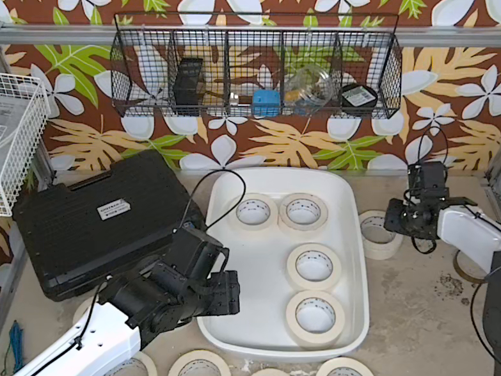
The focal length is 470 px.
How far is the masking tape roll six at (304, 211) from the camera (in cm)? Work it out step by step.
Actual size ≈ 12.2 cm
Edge pixels: (278, 211), (329, 211)
Size in the image = 329 − 278 = 51 px
Distance = focal length × actual size / size in the image = 470 × 12.2 / 51 = 112.4 cm
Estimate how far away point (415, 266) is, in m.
1.054
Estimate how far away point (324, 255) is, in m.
1.031
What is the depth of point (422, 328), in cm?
95.7
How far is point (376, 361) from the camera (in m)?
0.919
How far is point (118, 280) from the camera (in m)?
0.568
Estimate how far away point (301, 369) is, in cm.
90.4
